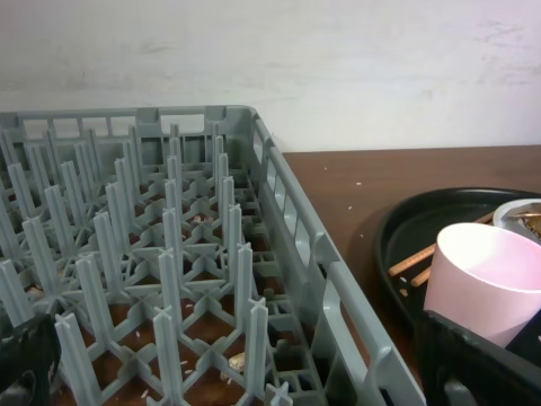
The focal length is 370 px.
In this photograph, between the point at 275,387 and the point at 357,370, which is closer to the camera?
the point at 357,370

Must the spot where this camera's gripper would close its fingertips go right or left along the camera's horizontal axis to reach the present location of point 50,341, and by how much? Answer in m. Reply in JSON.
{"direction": "left", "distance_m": 0.046}

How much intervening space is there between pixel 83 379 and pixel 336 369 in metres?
0.153

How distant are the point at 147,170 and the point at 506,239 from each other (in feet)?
1.410

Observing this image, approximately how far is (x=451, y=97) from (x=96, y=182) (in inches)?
23.35

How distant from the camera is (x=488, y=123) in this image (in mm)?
694

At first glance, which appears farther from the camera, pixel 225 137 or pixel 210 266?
pixel 225 137

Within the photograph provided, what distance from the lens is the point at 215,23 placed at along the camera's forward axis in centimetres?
52.3

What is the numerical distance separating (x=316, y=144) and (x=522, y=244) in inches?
15.79

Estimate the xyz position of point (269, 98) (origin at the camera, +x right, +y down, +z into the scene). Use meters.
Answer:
(-0.002, -0.168, 0.594)

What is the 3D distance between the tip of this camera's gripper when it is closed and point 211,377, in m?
0.187

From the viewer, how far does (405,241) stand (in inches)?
16.66

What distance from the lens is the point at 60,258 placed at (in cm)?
34.1

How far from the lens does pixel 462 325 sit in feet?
0.889

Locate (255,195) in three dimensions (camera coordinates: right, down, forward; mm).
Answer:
(-20, -9, 469)

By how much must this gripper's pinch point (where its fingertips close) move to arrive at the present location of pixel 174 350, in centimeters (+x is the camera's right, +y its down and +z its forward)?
(-4.6, 5.0, 10.9)

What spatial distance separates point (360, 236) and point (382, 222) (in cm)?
3.0

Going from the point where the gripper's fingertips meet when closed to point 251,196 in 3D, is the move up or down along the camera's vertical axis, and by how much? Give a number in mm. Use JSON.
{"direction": "up", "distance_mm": 42}

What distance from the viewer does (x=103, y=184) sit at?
48.0 cm

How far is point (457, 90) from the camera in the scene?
2.132 feet

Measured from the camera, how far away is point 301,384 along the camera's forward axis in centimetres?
25.4

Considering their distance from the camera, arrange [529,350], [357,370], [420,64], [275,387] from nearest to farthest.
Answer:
[357,370] < [275,387] < [529,350] < [420,64]

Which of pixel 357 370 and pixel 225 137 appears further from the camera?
pixel 225 137

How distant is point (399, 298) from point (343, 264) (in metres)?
0.130

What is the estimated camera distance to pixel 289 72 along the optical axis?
0.580 meters

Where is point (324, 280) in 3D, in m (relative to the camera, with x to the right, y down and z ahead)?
(0.035, 0.051, 0.245)

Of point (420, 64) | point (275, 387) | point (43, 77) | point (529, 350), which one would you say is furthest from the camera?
point (420, 64)
